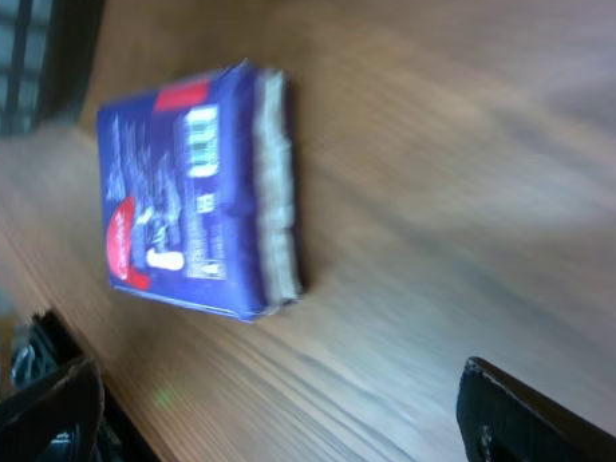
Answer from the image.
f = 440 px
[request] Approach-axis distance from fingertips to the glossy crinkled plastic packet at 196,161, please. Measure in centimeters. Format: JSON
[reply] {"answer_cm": 14.2}
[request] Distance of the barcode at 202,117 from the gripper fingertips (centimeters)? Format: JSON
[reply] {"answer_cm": 15.2}
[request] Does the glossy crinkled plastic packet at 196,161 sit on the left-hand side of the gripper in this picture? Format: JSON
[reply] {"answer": true}
